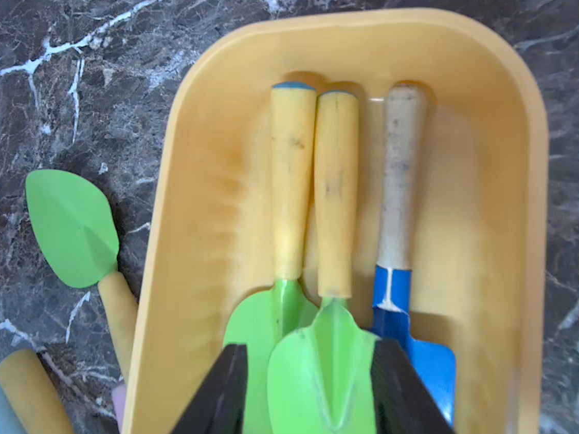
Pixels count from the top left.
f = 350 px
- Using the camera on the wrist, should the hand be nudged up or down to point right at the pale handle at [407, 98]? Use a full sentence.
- In image space, the end effector points at the pale handle at [407, 98] after moving up.
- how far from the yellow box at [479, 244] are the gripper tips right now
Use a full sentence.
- From the end effector fingertips to the yellow box it is 12 cm.
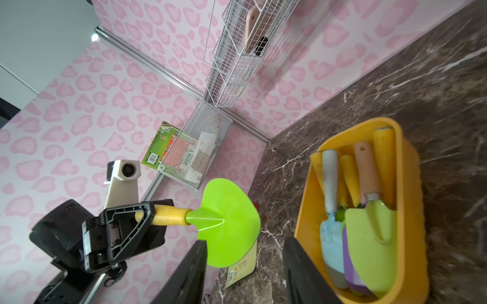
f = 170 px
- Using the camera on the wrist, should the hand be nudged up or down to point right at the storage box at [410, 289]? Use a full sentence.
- In image space, the end effector points at the storage box at [410, 289] after moving down.
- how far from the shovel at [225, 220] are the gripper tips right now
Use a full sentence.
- From the end effector fingertips to the shovel at [225, 220] it is 9 cm.
